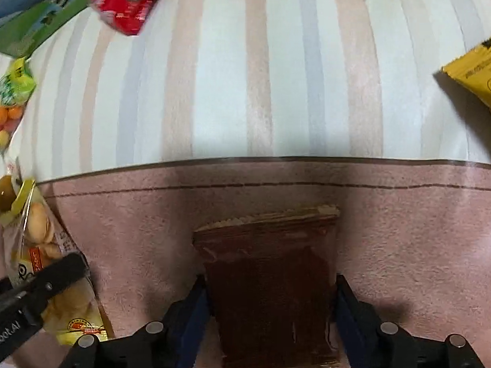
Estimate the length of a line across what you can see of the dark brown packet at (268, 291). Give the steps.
Actual size ≈ 5.8 cm
Opposite edges: (211, 299), (332, 284)
Size in pixels = √((332 − 211)² + (299 − 284)²) = 122 px
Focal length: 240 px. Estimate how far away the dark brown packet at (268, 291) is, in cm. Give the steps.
Distance from the camera = focal length × actual size ÷ size in pixels = 240 × 5.8 ÷ 122 = 11.4 cm
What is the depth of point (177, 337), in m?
0.077
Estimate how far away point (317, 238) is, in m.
0.104
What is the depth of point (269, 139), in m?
0.116
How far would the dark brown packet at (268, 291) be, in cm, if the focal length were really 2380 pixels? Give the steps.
Distance from the camera = focal length × actual size ÷ size in pixels = 2380 × 5.8 ÷ 122 = 113.1 cm
